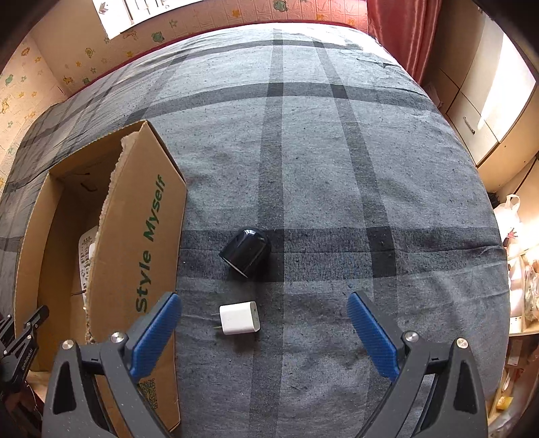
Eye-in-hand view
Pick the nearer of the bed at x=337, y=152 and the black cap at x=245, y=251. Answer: The black cap
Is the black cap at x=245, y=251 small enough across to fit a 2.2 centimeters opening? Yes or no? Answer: No
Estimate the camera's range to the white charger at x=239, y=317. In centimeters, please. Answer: 16.8 centimeters
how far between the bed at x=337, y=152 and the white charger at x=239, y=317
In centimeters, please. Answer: 22.4 centimeters
